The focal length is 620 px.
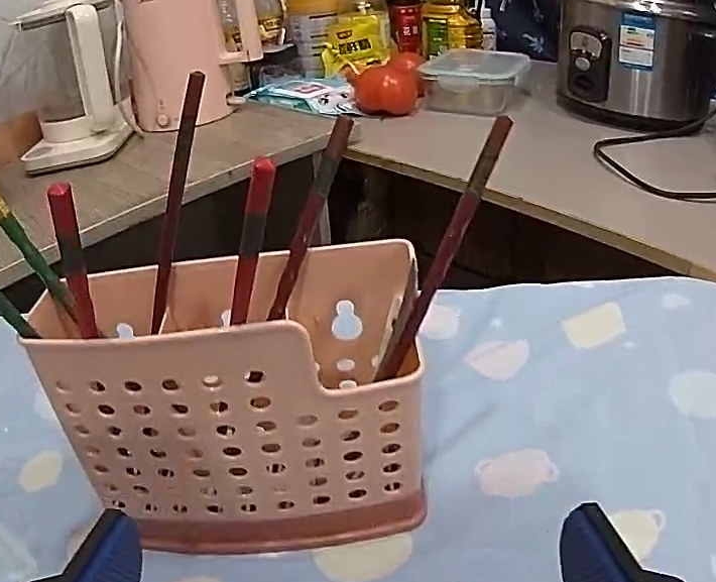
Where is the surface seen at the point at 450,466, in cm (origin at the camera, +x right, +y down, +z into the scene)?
(5.5, 10.3, 35.8)

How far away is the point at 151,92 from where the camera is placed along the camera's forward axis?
818 mm

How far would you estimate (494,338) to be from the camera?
1.475 ft

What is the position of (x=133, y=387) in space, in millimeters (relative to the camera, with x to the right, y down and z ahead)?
(-101, 42, 268)

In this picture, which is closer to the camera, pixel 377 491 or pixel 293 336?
pixel 293 336

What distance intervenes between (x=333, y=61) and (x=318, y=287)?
0.76 meters

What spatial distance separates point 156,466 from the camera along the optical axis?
29.2cm

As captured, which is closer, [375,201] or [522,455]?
[522,455]

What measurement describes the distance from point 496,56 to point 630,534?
0.83 metres

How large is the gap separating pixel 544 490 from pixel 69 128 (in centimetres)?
73.7

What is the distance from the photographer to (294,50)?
101.2cm

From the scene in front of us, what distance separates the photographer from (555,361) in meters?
0.42

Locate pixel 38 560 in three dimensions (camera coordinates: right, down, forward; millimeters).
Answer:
(-193, 157, 315)

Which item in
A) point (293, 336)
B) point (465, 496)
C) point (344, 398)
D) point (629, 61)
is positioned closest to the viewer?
point (293, 336)

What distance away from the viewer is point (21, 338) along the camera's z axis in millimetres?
257

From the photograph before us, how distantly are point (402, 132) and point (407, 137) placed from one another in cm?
2.2

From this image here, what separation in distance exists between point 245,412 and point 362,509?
9.2 cm

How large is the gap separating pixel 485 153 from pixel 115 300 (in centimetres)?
20.0

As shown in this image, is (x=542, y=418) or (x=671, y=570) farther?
(x=542, y=418)

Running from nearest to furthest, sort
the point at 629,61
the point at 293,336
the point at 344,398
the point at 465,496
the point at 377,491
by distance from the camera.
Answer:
the point at 293,336 → the point at 344,398 → the point at 377,491 → the point at 465,496 → the point at 629,61

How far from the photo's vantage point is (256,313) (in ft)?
1.05

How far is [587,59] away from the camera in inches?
31.37

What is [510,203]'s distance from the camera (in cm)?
64.2
